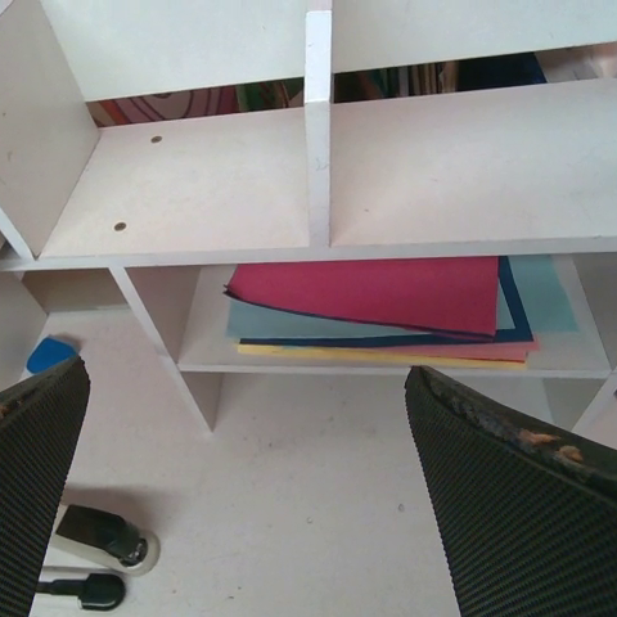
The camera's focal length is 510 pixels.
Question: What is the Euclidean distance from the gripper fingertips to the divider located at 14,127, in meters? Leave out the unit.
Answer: 0.243

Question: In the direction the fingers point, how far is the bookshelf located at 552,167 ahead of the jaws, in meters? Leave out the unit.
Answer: 0.169

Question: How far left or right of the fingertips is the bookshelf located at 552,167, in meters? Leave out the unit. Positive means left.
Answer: -0.172

